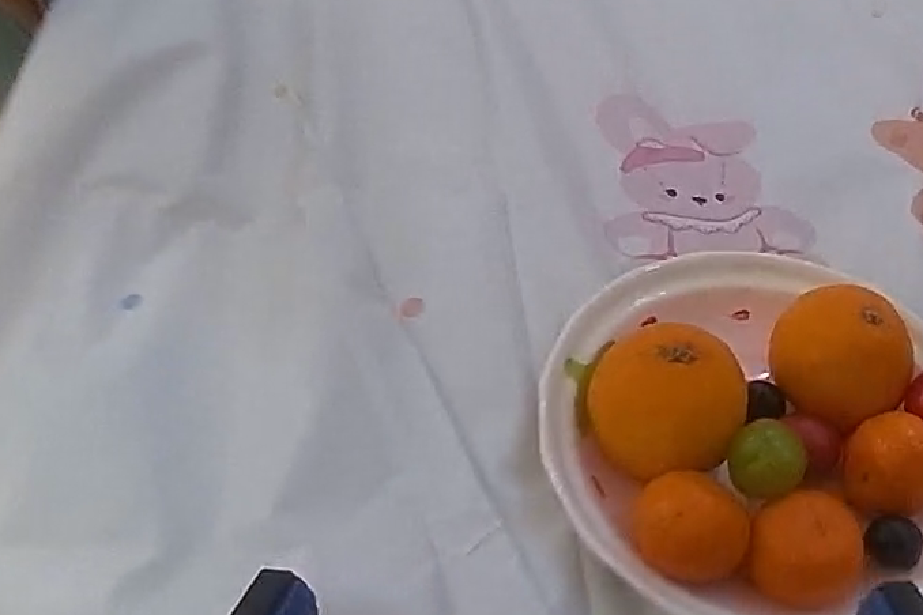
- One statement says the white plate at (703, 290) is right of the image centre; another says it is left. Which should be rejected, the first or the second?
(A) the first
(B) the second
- (B)
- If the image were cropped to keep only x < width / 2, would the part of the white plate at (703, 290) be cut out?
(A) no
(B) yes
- (B)
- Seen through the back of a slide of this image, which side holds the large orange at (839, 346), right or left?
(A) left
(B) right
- (A)
